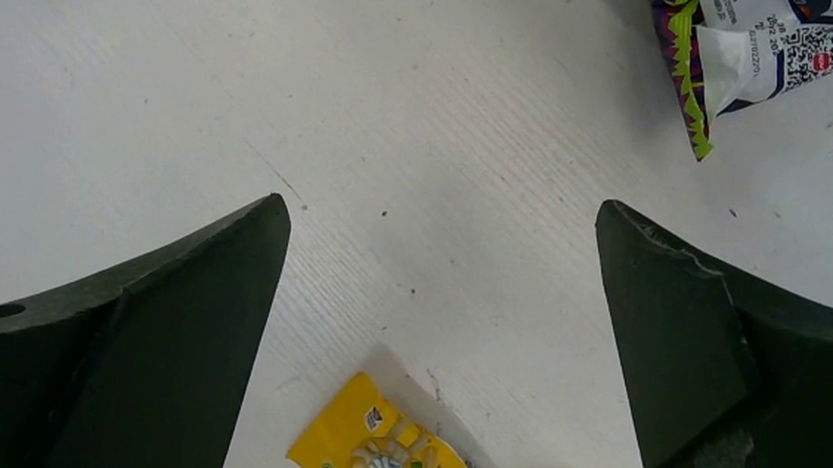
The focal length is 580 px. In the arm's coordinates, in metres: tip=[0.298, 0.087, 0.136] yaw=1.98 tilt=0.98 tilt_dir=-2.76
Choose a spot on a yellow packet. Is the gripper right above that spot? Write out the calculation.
Yellow packet: pixel (362, 449)
Where the gripper would land: (442, 208)
Gap right in the picture ~ -0.032 m
Gap up in the picture ~ -0.101 m
Picture right, in the arm's axes = (cos(yaw), sin(yaw)) = (cos(1.98), sin(1.98)) = (-0.398, 0.917)
Picture up, in the arm's axes = (-sin(yaw), cos(yaw)) = (-0.917, -0.398)
Move = gap right * picture right + gap up * picture up = -0.032 * (-0.398, 0.917) + (-0.101) * (-0.917, -0.398) = (0.105, 0.011) m
Target = tip + move = (0.298, 0.087) + (0.105, 0.011) = (0.403, 0.098) m
Distance to move = sqrt(0.105**2 + 0.011**2) = 0.106 m
Lined up (within 0.02 m)? 0.106 >= 0.02, so no
